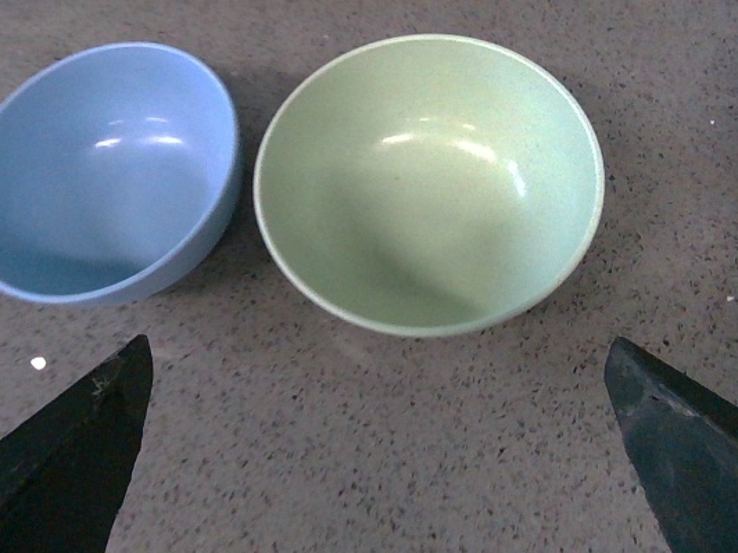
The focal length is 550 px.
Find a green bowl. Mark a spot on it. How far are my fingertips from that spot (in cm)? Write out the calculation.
Where the fingertips would meet: pixel (364, 351), depth ≈ 10.0 cm
Green bowl: pixel (429, 189), depth ≈ 27.0 cm
Forward = object depth - fingertip depth = 27.0 - 10.0 = 17.0 cm
Right of the fingertips ≈ 4.5 cm
Down from the fingertips ≈ -4.1 cm
Total distance = √(forward² + right² + down²) = √(17.0² + 4.5² + (-4.1)²) = 18.1 cm
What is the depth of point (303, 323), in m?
0.256
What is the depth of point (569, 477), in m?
0.212
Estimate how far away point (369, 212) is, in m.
0.272
